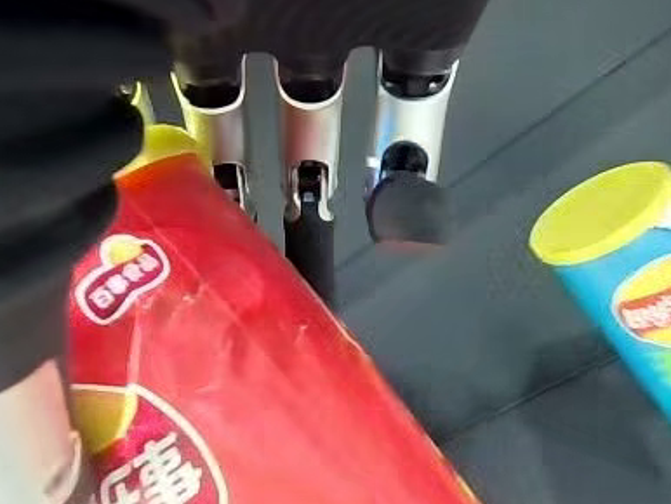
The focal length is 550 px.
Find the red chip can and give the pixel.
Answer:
(259, 470)

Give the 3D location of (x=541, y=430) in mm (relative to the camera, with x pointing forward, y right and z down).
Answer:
(466, 167, 146)

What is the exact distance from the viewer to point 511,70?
412 mm

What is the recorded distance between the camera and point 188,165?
111 millimetres

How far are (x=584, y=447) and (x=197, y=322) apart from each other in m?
0.415

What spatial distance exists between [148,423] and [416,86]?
91 mm

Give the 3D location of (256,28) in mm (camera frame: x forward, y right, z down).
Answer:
(87, -13, -36)

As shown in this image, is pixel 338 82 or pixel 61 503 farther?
pixel 338 82

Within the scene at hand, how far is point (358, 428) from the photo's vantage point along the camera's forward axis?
0.329 ft

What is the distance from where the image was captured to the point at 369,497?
9.6 centimetres

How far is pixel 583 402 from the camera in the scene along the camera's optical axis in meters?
0.463

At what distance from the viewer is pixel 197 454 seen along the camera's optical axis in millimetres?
92

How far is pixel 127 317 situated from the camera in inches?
3.73

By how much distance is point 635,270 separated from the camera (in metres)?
0.264

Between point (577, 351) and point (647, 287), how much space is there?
26.3 cm

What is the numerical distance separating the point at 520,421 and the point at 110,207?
1.591 feet

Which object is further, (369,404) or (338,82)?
(338,82)

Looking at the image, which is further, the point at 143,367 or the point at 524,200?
the point at 524,200
